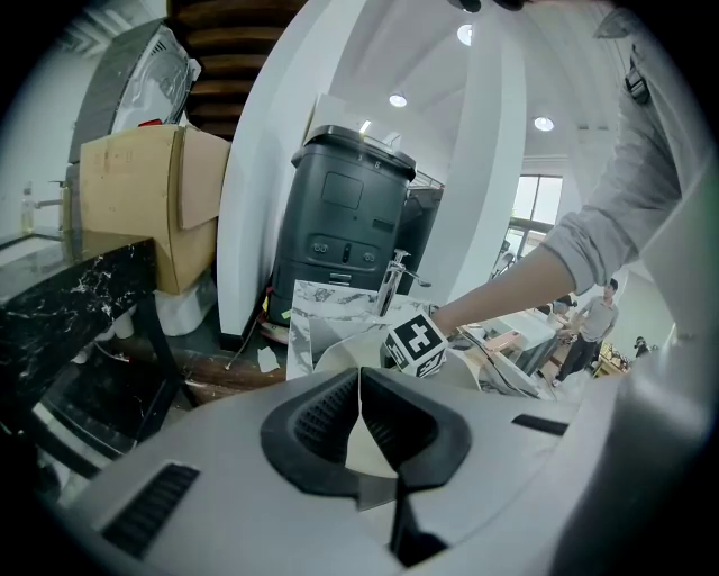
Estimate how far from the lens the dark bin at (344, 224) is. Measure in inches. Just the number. 27.9
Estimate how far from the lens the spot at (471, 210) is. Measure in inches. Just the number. 22.3
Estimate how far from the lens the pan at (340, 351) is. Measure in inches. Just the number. 14.3
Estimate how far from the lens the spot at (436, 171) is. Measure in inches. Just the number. 190.5
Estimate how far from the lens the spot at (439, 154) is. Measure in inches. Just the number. 178.9
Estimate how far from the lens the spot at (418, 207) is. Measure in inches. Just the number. 39.7
